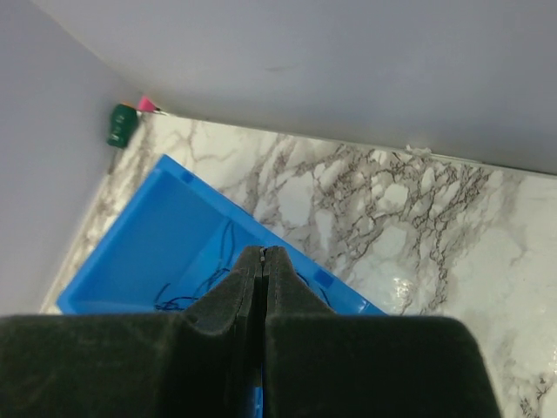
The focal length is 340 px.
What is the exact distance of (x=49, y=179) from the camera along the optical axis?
1.366ft

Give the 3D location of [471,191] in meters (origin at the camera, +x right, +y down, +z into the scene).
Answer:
(0.165, -0.017, 0.294)

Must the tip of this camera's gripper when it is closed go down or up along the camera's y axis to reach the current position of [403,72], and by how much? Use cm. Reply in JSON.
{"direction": "up", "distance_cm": 12.7}

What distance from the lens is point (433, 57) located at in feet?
0.788

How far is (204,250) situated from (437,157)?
9.88 inches

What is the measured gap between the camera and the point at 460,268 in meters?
0.278

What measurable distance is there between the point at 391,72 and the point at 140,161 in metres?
0.333

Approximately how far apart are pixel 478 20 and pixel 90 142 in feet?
1.466

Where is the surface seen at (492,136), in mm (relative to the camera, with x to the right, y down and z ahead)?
(183, -64, 293)

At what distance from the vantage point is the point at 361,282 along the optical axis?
30.3 cm

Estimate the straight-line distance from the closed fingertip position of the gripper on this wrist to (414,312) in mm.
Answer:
186

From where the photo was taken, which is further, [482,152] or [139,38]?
[139,38]

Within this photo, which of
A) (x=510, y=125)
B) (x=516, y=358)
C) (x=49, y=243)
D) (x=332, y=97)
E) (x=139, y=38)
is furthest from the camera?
(x=49, y=243)

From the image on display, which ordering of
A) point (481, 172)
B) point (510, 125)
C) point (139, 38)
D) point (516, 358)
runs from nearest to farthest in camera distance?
point (516, 358) → point (510, 125) → point (481, 172) → point (139, 38)

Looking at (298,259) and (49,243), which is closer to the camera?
(298,259)

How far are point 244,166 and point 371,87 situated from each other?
0.163 m

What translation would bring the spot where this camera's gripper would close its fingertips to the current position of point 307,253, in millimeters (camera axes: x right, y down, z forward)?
(32, 22, 180)

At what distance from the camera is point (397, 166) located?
0.324 metres

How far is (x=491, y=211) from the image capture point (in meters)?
0.283

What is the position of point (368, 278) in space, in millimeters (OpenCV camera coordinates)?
(77, 59, 301)

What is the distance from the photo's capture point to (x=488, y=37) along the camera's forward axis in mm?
210

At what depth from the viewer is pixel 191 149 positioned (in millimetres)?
427

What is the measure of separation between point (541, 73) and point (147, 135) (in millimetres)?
429

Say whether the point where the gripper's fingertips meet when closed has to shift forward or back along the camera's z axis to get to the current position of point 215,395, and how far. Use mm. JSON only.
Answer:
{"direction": "back", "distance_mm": 95}

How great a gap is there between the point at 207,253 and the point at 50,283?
241mm

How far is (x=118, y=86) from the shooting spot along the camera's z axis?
0.465m

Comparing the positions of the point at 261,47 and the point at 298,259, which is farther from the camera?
the point at 261,47
